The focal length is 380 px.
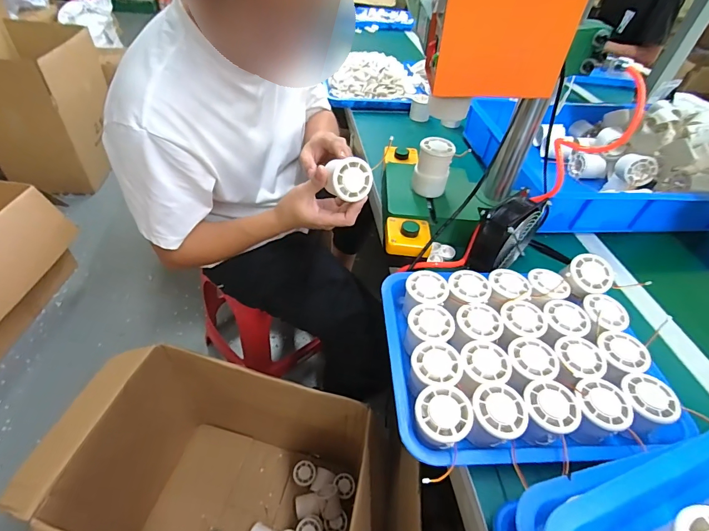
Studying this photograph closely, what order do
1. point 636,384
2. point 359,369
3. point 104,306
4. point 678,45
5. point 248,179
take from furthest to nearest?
1. point 104,306
2. point 678,45
3. point 359,369
4. point 248,179
5. point 636,384

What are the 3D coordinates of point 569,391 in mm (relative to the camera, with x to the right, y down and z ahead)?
(233, 137, 411)

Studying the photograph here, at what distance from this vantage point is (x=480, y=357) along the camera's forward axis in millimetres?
437

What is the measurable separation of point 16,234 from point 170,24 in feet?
3.365

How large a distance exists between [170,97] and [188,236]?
0.211m

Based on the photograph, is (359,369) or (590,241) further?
(359,369)

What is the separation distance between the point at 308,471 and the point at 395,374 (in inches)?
27.48

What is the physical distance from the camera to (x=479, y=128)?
2.871 feet

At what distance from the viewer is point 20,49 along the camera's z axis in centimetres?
175.5

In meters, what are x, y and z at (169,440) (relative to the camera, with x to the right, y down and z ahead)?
(-0.495, 0.467, 1.014)

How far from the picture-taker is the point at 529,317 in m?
0.481

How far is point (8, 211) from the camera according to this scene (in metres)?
1.162

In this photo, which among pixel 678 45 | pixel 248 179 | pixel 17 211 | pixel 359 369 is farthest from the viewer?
pixel 17 211

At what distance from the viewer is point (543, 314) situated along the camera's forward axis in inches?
19.17

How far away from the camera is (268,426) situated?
1.045 m

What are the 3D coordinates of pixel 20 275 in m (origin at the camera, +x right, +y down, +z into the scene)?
(-1.004, 0.031, 1.142)

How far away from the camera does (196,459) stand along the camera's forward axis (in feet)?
3.362

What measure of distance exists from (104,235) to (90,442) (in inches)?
50.49

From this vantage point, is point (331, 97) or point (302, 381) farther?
point (302, 381)

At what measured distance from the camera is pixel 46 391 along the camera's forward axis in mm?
1152

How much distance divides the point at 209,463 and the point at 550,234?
1.001 meters

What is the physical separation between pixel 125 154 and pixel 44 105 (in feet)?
5.150
